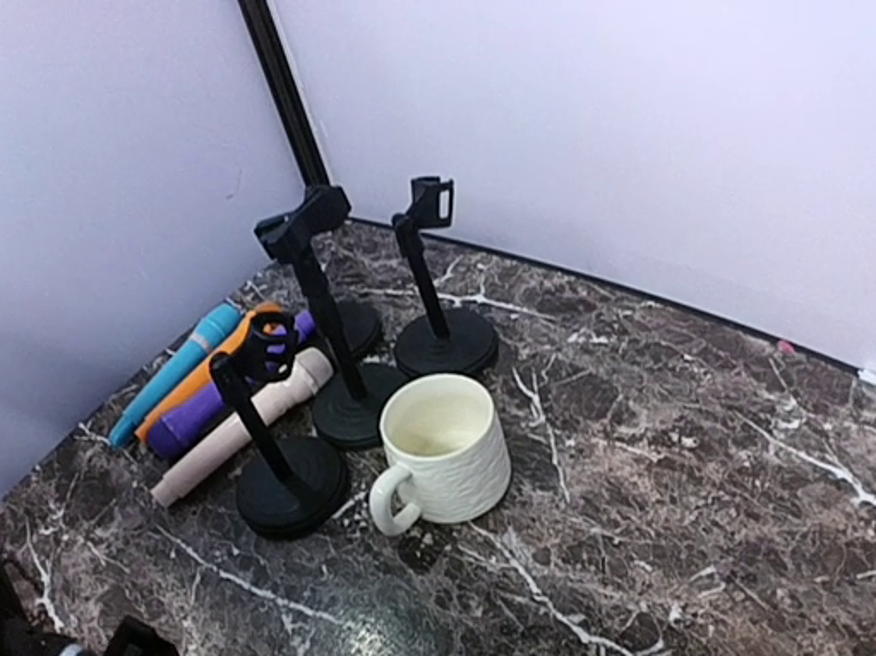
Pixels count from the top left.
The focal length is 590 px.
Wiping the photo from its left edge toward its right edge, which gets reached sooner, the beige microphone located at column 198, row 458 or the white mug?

the beige microphone

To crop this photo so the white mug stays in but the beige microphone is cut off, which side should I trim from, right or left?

left

